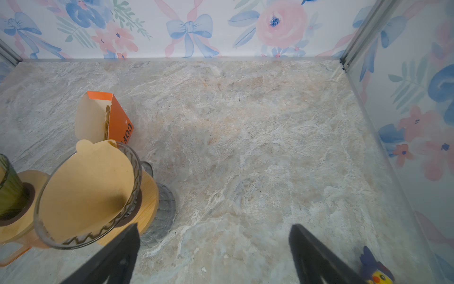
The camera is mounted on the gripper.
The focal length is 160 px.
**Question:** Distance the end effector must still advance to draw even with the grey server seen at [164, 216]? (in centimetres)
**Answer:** 13.4 cm

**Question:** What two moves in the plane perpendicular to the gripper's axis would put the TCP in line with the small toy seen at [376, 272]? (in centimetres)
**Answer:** 24.6 cm to the right, 18.6 cm down

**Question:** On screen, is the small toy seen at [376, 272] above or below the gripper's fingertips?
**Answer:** below

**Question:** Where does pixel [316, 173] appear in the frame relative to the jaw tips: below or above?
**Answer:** above

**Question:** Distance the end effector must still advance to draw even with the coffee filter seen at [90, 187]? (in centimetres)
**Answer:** 9.8 cm

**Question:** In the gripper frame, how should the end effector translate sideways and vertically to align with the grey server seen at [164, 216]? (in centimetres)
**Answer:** 8.6 cm to the left, 14.7 cm down

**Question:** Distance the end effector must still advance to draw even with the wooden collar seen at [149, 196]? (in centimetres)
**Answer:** 11.1 cm

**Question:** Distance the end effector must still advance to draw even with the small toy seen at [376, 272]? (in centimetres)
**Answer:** 6.7 cm

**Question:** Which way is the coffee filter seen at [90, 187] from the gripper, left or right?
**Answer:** left

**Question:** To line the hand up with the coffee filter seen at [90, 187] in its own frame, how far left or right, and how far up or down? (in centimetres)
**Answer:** 15.7 cm to the left, 5.3 cm down

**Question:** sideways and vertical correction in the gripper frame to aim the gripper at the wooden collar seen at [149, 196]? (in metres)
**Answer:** 0.092 m to the left, 0.081 m down

